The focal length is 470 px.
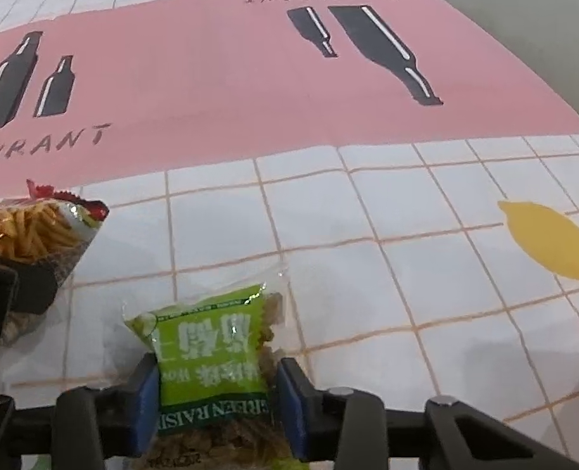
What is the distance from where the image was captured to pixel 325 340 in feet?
0.603

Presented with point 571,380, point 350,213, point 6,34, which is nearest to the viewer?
point 571,380

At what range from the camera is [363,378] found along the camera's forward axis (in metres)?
0.173

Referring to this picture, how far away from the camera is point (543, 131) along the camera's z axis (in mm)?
295

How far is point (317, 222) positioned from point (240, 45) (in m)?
0.198

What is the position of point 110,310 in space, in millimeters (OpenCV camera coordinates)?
(-75, 32, 189)

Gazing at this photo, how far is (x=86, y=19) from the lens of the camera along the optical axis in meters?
0.409

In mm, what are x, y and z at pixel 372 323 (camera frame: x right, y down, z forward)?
(34, 36, 190)

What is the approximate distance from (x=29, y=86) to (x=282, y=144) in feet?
0.705

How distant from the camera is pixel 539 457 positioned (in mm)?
65

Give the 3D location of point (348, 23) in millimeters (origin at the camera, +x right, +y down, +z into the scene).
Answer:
(56, -185, 388)

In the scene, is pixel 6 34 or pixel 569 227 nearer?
pixel 569 227

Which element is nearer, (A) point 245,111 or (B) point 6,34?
(A) point 245,111

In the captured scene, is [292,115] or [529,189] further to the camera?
[292,115]

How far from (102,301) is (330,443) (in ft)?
0.442

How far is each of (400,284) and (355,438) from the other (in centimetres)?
13.3

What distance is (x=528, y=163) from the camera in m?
0.268

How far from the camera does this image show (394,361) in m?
0.179

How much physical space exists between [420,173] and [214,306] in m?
0.157

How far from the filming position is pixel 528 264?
0.214 m

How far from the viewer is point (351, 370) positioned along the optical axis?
17.5 centimetres

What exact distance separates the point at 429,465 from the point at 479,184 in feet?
0.668

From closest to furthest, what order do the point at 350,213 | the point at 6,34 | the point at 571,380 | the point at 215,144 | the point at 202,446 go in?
the point at 202,446 < the point at 571,380 < the point at 350,213 < the point at 215,144 < the point at 6,34
